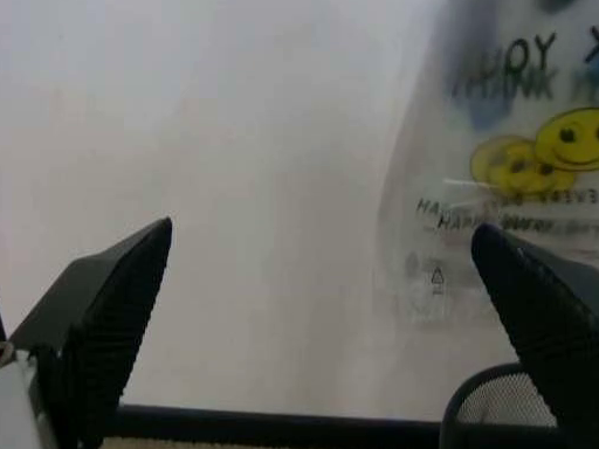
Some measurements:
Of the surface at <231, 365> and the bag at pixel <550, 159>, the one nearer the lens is the bag at pixel <550, 159>.
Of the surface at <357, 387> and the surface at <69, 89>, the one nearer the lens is the surface at <69, 89>.
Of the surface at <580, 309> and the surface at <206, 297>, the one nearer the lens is the surface at <580, 309>.
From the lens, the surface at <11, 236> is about 55.4cm away.
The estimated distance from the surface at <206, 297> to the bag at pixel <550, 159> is 48.5cm.
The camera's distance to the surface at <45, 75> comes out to 48.8cm.
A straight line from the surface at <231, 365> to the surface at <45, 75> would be 40.0cm long.
